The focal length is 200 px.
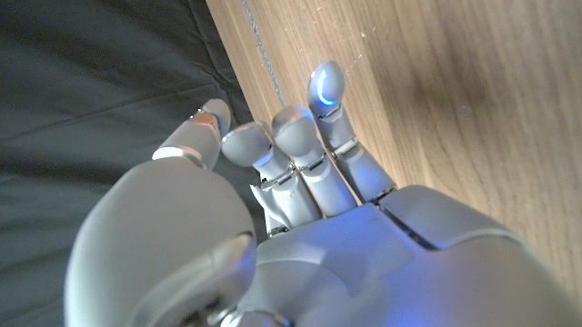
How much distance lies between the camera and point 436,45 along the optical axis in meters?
0.13

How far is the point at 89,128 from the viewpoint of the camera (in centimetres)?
50.6

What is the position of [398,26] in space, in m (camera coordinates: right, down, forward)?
(0.083, -0.097, 0.150)

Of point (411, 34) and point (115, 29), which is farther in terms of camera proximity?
point (115, 29)

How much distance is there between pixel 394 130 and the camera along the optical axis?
0.19 meters

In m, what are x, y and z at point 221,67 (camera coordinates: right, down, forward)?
(-0.195, -0.279, 0.608)

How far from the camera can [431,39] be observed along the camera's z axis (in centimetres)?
13.5

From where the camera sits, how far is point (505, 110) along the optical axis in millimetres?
117

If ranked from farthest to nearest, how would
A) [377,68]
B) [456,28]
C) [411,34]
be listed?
[377,68], [411,34], [456,28]

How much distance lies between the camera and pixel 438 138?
0.513 feet

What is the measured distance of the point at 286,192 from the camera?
0.10 meters

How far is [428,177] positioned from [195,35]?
66.7cm

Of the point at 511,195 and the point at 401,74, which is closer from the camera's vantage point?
the point at 511,195

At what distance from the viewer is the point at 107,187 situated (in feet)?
1.70

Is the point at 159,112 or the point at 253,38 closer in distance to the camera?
the point at 253,38

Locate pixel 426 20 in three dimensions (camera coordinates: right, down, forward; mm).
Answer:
(92, -90, 133)

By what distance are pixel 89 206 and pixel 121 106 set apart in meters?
0.24

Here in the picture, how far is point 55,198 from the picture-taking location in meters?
0.48

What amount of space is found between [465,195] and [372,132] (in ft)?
0.31

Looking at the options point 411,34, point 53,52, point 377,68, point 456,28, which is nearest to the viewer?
point 456,28

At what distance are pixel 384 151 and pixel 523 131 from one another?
10.2 cm

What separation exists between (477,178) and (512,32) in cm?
8.3

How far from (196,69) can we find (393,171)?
0.59 m
